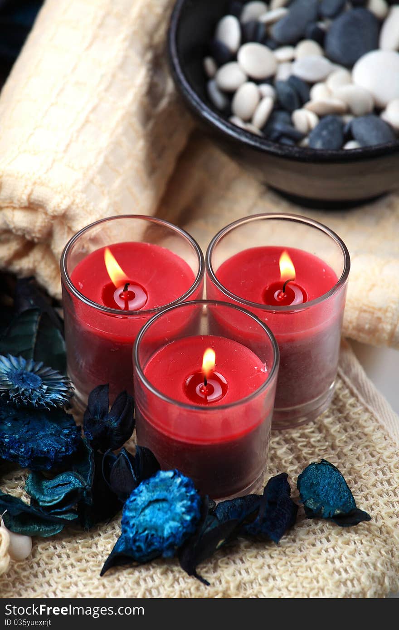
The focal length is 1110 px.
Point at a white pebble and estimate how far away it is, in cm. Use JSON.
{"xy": [326, 106], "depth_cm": 48.6}
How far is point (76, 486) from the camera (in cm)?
39.6
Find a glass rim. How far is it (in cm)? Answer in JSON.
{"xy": [213, 407], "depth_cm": 37.1}
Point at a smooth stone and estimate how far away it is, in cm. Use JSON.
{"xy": [352, 36], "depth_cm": 50.3}
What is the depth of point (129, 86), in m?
0.492
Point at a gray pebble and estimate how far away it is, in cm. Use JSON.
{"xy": [371, 130], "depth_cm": 47.8}
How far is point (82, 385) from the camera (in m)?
0.437
